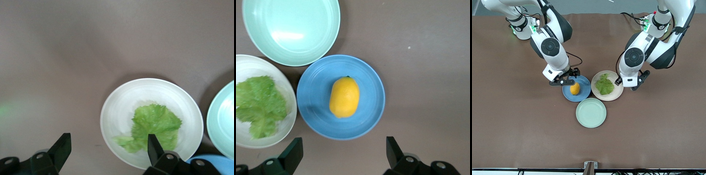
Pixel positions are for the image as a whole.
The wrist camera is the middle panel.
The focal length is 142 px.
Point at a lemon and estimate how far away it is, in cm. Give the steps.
Location: (344, 97)
Opposite edges: (340, 117), (349, 77)
Span in the image = √((349 - 340)² + (117 - 77)²) = 41 px
Actual span ≈ 8.6 cm
Distance from the camera = focal length × actual span / span in the image = 142 × 8.6 / 41 = 29.8 cm
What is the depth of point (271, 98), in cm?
32.2
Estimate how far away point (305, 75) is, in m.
0.313
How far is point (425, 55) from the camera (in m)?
0.313
